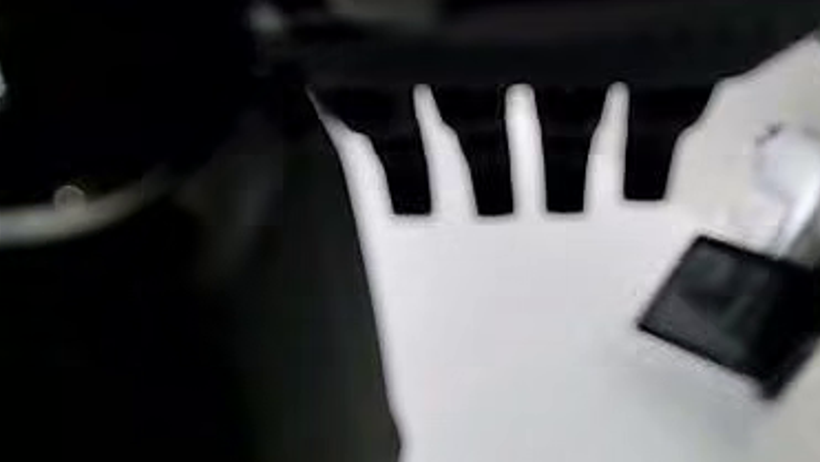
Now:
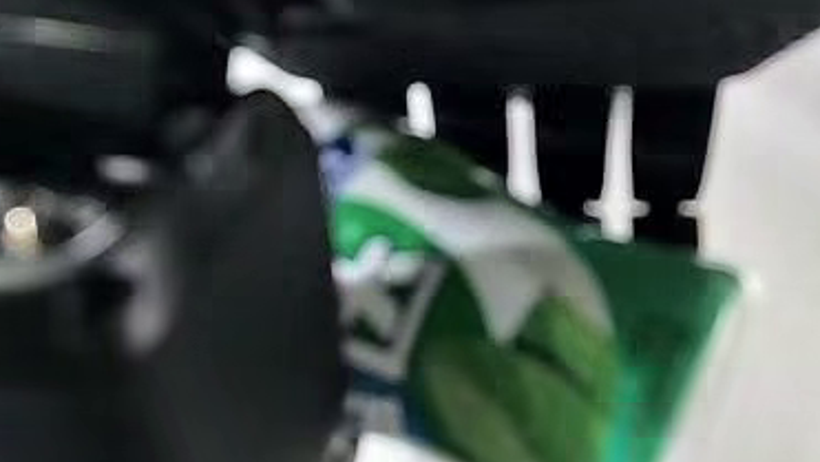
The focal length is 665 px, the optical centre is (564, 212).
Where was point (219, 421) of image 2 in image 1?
on the gripper
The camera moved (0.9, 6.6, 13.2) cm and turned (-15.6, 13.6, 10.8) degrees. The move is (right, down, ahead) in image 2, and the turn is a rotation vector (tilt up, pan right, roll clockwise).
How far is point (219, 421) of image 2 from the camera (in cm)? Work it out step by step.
Same point in image 1: it moves with the camera, so can't triangulate
Estimated depth ≈ 6.0 cm
